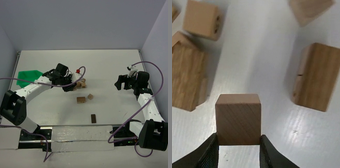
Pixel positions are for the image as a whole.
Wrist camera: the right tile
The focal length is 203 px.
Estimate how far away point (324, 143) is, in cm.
24.4
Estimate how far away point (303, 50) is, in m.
0.22
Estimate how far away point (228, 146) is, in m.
0.25
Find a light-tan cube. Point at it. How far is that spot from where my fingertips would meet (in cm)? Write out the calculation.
Where the fingertips would meet: pixel (239, 138), depth ≈ 14.9 cm
Light-tan cube: pixel (237, 118), depth ≈ 14.1 cm
Ahead = object depth - fingertip depth = 14.1 - 14.9 = -0.8 cm
Right of the fingertips ≈ -0.1 cm
Down from the fingertips ≈ -1.5 cm
Distance = √(ahead² + right² + down²) = √((-0.8)² + (-0.1)² + (-1.5)²) = 1.7 cm
